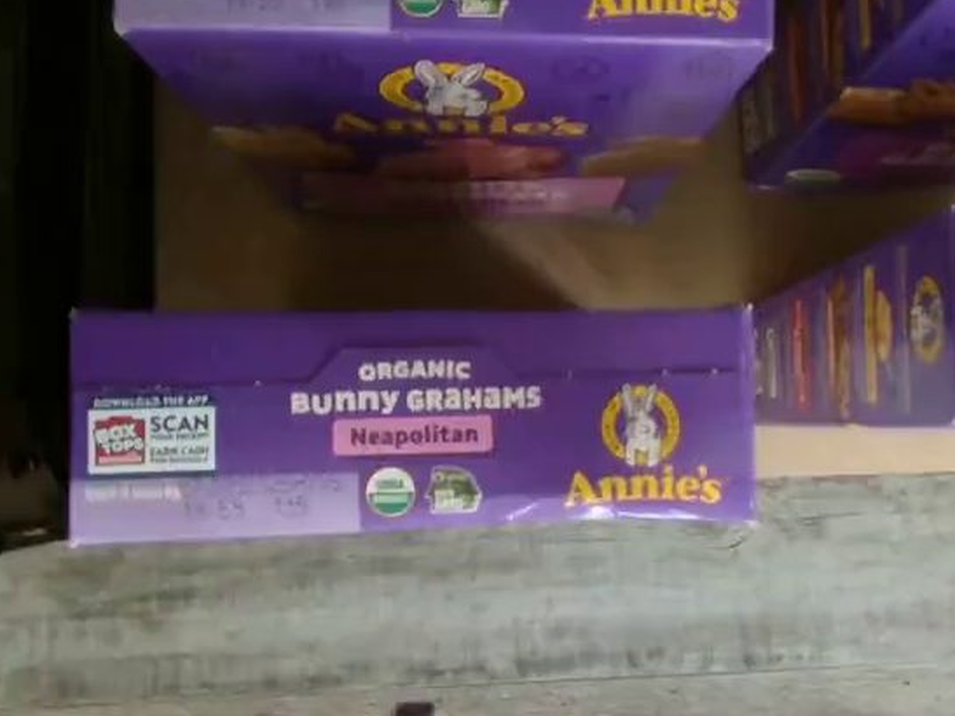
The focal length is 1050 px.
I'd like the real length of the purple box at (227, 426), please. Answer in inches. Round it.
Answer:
5 inches
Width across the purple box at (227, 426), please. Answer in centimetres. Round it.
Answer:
4 centimetres
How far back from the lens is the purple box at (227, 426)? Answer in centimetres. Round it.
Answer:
21 centimetres
